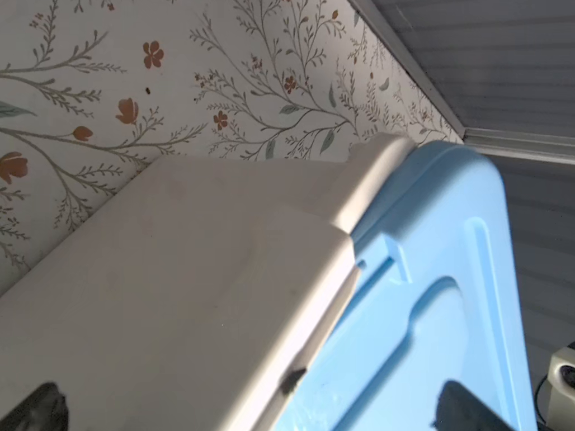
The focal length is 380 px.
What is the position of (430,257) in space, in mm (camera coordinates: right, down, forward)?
(46, 12, 129)

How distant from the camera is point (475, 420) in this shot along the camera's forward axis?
0.087 metres

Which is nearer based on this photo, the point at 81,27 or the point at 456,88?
the point at 81,27

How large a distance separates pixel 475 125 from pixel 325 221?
82.1cm

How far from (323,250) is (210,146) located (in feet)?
0.684

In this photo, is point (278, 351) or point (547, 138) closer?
point (278, 351)

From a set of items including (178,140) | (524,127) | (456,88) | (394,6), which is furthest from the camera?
(524,127)

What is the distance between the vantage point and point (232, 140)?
31.4 centimetres

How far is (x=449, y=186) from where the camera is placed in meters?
0.129

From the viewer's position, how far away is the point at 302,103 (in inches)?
14.77

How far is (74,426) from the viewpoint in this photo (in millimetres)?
110

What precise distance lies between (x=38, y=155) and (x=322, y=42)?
283mm

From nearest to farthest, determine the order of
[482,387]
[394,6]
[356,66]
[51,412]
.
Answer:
[51,412] → [482,387] → [356,66] → [394,6]

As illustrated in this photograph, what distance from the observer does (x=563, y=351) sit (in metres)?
0.359

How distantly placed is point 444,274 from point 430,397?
42 millimetres

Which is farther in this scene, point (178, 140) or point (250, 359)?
point (178, 140)

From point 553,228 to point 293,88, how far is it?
26.15 inches

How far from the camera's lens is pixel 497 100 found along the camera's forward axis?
0.674 metres

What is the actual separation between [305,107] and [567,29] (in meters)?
0.307

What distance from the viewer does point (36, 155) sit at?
7.83 inches

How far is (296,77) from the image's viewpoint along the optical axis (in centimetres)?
35.7

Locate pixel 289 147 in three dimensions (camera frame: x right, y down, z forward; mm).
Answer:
(0, -64, 374)

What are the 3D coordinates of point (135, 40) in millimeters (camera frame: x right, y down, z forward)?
(-99, -106, 228)
